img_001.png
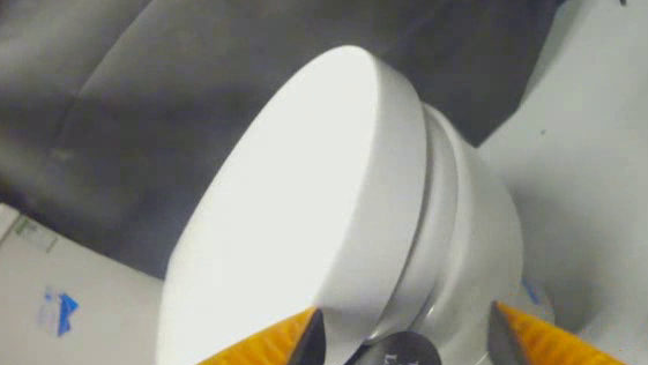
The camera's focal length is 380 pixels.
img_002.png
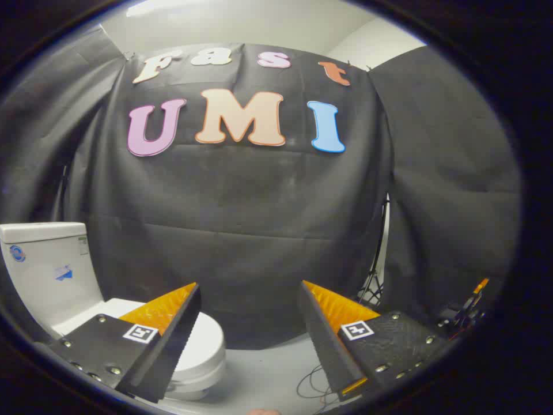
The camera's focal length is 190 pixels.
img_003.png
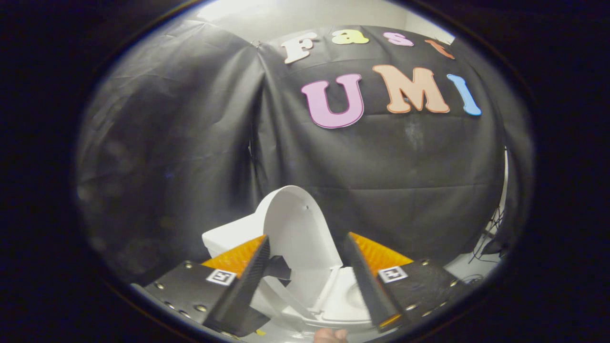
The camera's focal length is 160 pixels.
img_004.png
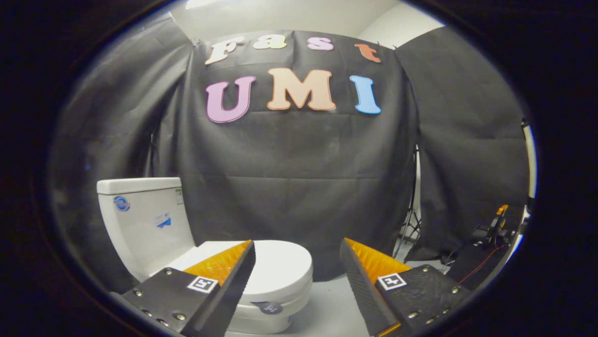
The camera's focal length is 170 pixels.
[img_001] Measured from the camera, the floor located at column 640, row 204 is 39.8 cm away.
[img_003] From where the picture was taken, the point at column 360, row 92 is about 62.6 cm away.
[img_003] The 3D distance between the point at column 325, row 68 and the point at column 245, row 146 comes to 66.6 cm.
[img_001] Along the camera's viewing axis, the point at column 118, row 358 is 36.3 cm out.
